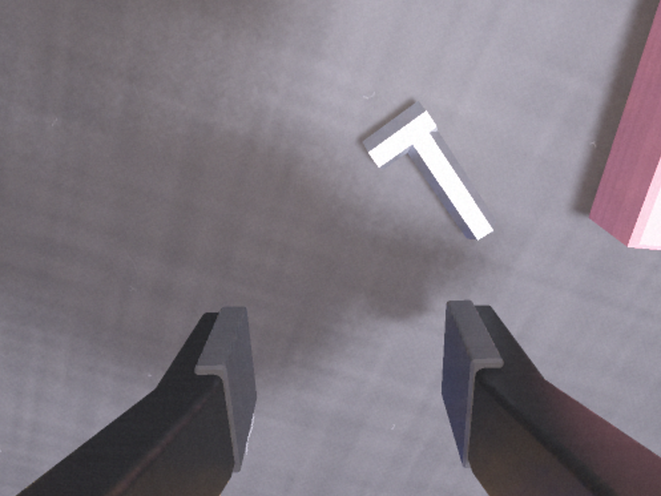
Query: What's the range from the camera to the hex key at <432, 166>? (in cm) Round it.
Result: Its depth is about 11 cm.
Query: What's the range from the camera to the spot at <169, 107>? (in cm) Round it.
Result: Its depth is about 11 cm.
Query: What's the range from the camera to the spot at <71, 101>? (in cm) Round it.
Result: Its depth is about 11 cm.
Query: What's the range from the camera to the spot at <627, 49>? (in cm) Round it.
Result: Its depth is about 11 cm.
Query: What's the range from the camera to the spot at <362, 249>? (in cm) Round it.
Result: Its depth is about 13 cm.
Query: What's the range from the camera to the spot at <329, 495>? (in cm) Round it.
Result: Its depth is about 17 cm.
